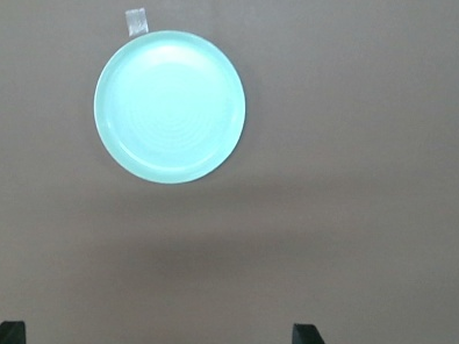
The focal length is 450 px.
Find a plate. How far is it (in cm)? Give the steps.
Pixel: (170, 108)
Endpoints: (169, 31), (169, 183)
Size in the image = 183 - 31 = 152 px
Real size: about 18.6 cm
Distance = focal length * real size / size in the image = 450 * 18.6 / 152 = 55.1 cm
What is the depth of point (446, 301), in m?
0.585
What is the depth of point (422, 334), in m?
0.593
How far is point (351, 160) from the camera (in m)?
0.563
